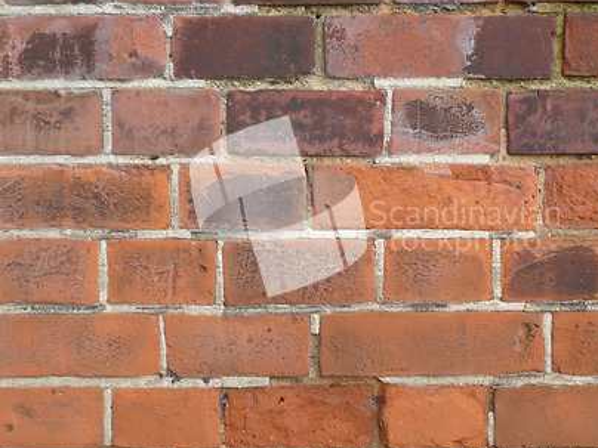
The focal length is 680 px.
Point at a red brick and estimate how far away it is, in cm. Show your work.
Location: (438, 45)
Edge pixels: (326, 45), (551, 48)
Apparent span = sqrt((551 - 326)^2 + (48 - 45)^2) = 225 px
Actual span: about 22.3 cm
Distance = focal length * actual span / apparent span = 680 * 22.3 / 225 = 67.4 cm
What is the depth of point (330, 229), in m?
0.68
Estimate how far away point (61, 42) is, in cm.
67.2
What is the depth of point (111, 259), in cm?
68.2
